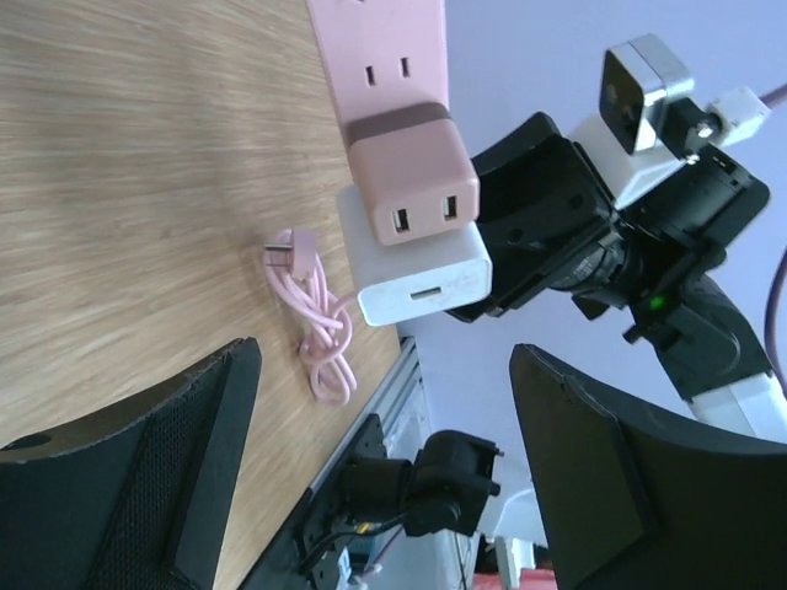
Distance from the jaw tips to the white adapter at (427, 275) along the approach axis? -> The white adapter at (427, 275): 4.1 centimetres.
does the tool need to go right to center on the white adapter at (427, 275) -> yes
